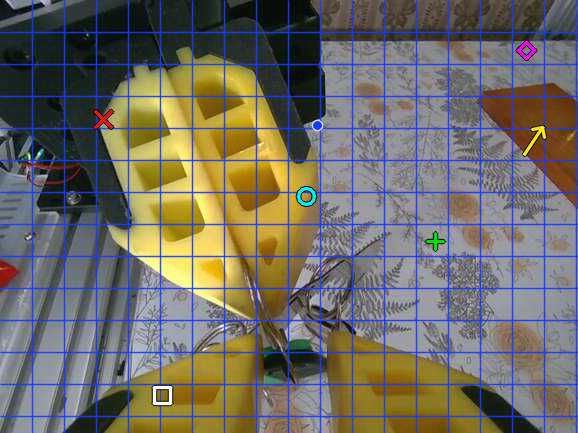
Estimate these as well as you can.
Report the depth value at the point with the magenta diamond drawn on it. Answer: 59.3 cm
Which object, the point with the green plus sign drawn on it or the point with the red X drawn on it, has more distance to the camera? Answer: the point with the green plus sign drawn on it
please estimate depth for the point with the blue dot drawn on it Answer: 44.2 cm
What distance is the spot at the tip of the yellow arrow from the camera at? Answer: 43.5 cm
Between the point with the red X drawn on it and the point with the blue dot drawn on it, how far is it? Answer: 37.7 cm
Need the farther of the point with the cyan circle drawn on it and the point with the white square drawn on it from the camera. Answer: the point with the cyan circle drawn on it
